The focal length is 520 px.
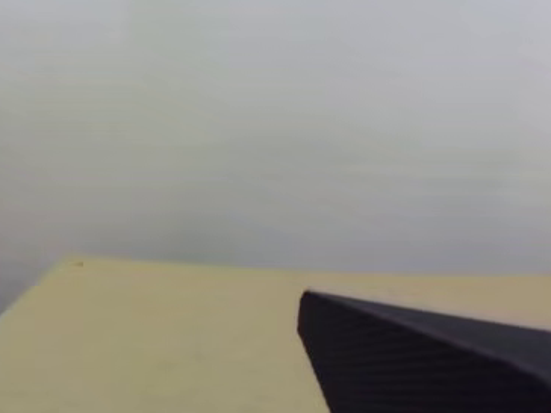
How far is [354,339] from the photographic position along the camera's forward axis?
95mm

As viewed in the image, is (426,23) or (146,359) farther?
(426,23)

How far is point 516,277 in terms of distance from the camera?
1.868ft

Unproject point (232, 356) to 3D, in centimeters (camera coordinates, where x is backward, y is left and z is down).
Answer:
(-39.7, 3.0, 11.7)

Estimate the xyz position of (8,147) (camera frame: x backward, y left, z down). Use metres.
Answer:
(-0.607, 0.342, -0.075)

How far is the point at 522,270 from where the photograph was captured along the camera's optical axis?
65.7 cm

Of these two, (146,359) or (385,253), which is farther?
(385,253)

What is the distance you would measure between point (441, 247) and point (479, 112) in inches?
6.84

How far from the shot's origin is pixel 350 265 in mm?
657

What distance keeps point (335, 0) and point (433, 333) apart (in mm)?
570

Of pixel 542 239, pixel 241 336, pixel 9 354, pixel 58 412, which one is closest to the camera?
pixel 58 412

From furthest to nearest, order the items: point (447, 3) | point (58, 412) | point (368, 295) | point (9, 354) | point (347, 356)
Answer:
point (447, 3) → point (368, 295) → point (9, 354) → point (58, 412) → point (347, 356)

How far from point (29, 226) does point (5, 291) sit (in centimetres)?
11.2

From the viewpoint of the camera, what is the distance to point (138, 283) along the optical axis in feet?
1.708

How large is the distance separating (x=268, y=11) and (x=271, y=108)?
0.376 ft

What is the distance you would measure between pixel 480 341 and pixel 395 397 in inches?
0.75

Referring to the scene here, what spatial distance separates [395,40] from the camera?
596 millimetres

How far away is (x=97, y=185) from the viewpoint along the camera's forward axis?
0.628 m

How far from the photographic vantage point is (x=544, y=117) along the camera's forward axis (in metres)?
0.621

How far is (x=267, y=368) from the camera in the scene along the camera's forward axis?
38.4 centimetres

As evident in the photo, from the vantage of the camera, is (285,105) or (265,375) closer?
(265,375)

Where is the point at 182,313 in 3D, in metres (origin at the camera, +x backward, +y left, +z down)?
(-0.461, 0.082, 0.098)

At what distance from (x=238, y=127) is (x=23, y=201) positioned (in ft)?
0.980
